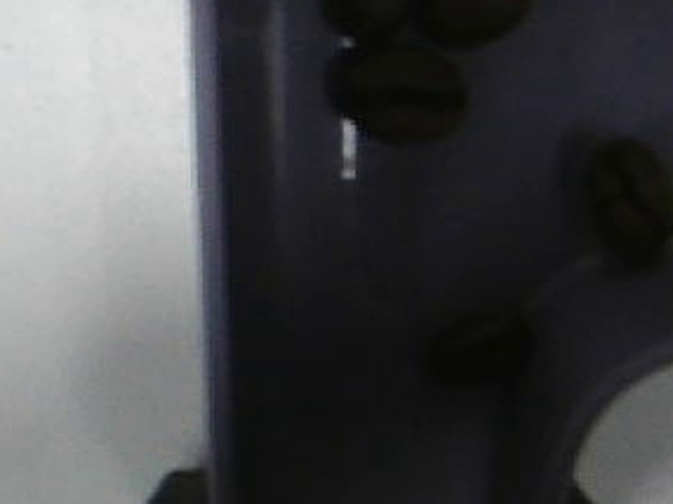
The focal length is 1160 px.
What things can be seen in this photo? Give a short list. Coffee beans, a dark purplish plastic object, a pale surface
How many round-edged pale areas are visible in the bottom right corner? There is one pale area with a rounded edge there.
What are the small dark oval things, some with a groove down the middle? They look like coffee beans.
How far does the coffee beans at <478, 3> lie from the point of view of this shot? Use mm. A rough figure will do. approx. 122mm
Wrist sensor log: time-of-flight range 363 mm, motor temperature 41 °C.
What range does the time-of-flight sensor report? The time-of-flight sensor reports 363 mm.
